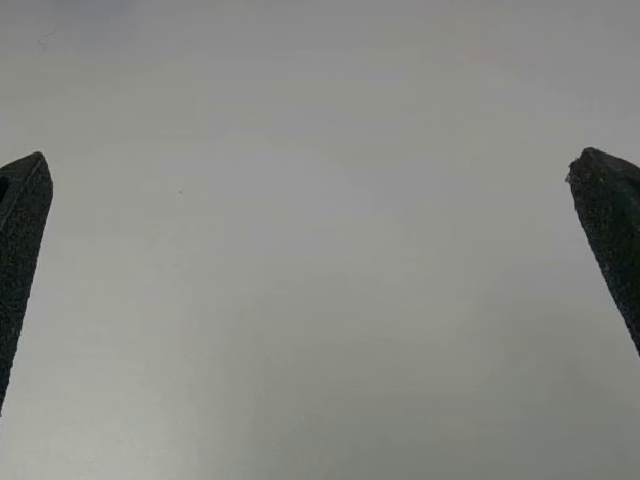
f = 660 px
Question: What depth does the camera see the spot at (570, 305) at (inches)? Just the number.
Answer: 10.2

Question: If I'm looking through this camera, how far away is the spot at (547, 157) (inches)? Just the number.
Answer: 12.5

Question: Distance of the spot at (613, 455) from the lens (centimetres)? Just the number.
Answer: 22.0

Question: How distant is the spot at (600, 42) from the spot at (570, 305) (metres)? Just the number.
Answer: 0.199

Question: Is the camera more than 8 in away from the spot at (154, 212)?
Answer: yes

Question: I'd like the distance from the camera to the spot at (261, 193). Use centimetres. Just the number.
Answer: 30.8

